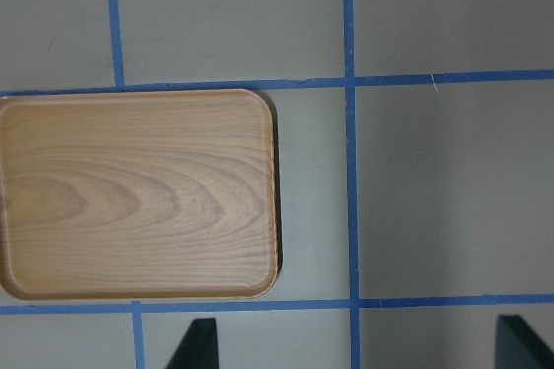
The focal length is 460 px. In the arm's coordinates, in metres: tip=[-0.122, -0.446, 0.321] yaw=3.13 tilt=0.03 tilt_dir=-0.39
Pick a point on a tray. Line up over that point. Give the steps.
Tray: pixel (139, 194)
Where the gripper would land: (338, 188)
Error right in the image: about -0.217 m
Error up in the image: about -0.005 m
Image right, in the arm's axes = (cos(yaw), sin(yaw)) = (cos(3.13), sin(3.13)) = (-1.000, 0.012)
Image up, in the arm's axes = (-sin(yaw), cos(yaw)) = (-0.012, -1.000)
Move = error right * image right + error up * image up = -0.217 * (-1.000, 0.012) + (-0.005) * (-0.012, -1.000) = (0.217, 0.002) m
Target = tip + move = (-0.122, -0.446) + (0.217, 0.002) = (0.095, -0.444) m
Length of the move = sqrt(0.217^2 + 0.002^2) = 0.217 m
Lined up to begin with (within 0.02 m)? 0.217 >= 0.02, so no
